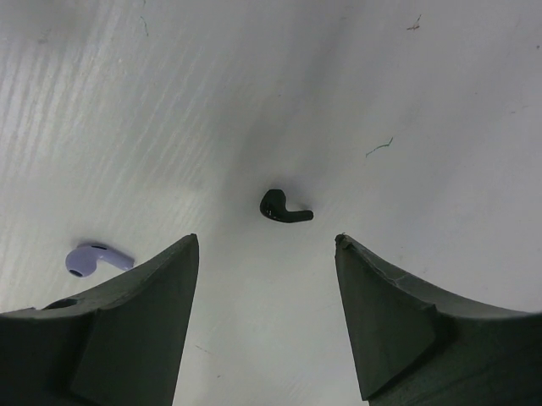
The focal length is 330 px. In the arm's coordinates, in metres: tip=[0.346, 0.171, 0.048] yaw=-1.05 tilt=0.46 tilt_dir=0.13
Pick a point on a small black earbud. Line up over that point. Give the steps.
Small black earbud: at (273, 202)
Where the gripper would land: (254, 205)
Error right in the picture ≈ 0.009 m
Error up in the picture ≈ 0.005 m
Picture right, in the arm's axes = (cos(yaw), sin(yaw)) = (cos(-1.05), sin(-1.05)) = (0.498, -0.867)
Picture up, in the arm's axes = (-sin(yaw), cos(yaw)) = (0.867, 0.498)
Move = error right * picture right + error up * picture up = 0.009 * (0.498, -0.867) + 0.005 * (0.867, 0.498) = (0.009, -0.005) m
Target = tip + move = (0.346, 0.171) + (0.009, -0.005) = (0.355, 0.166) m
Length of the move = sqrt(0.009^2 + (-0.005)^2) = 0.010 m
Lined up already (within 0.02 m)? 0.010 < 0.02, so yes
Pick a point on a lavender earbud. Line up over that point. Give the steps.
Lavender earbud: at (81, 261)
Where the gripper would land: (254, 205)
Error right in the picture ≈ -0.092 m
Error up in the picture ≈ -0.020 m
Picture right, in the arm's axes = (cos(yaw), sin(yaw)) = (cos(-1.05), sin(-1.05)) = (0.498, -0.867)
Picture up, in the arm's axes = (-sin(yaw), cos(yaw)) = (0.867, 0.498)
Move = error right * picture right + error up * picture up = -0.092 * (0.498, -0.867) + (-0.020) * (0.867, 0.498) = (-0.063, 0.070) m
Target = tip + move = (0.346, 0.171) + (-0.063, 0.070) = (0.283, 0.241) m
Length of the move = sqrt((-0.063)^2 + 0.070^2) = 0.094 m
Lined up already (within 0.02 m)? 0.094 >= 0.02, so no
